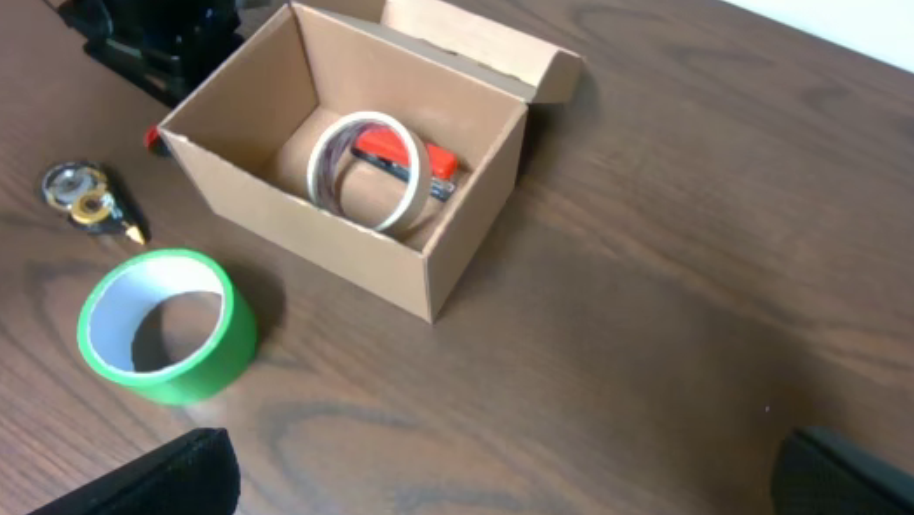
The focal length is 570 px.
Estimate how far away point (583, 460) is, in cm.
36.5
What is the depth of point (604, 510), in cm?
35.2
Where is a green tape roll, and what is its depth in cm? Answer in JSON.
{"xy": [159, 274], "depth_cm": 37.0}
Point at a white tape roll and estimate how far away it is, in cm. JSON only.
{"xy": [344, 131], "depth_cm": 41.7}
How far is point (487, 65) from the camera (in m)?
0.503
